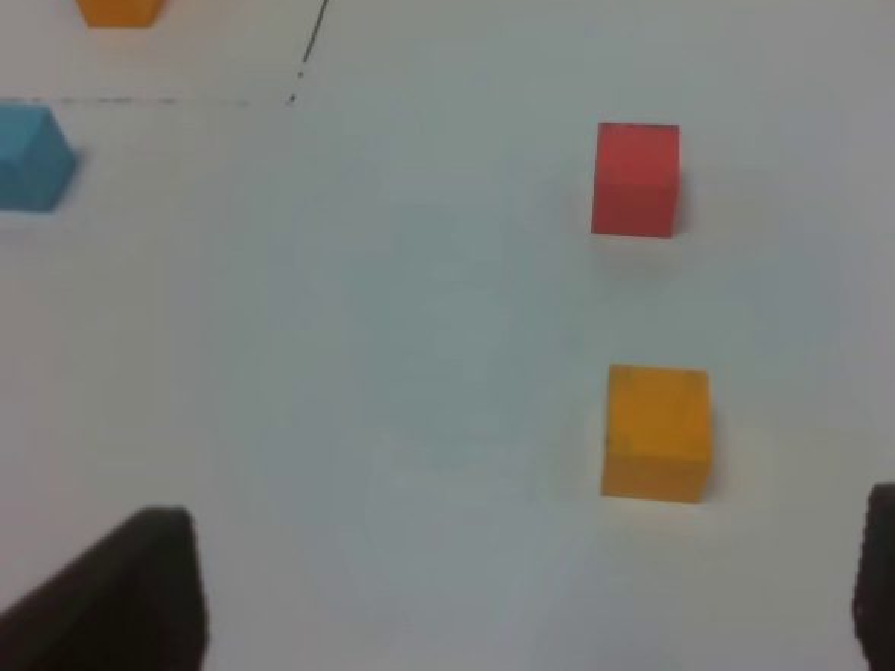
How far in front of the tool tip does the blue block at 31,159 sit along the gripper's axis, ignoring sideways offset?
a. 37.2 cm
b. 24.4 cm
a.
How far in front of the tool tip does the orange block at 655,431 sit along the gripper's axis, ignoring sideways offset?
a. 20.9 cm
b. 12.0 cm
a.
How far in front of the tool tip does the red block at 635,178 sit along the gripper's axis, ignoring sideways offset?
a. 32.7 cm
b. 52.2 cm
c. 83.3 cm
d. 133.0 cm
a.
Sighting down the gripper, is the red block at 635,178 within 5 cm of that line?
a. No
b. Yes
a.
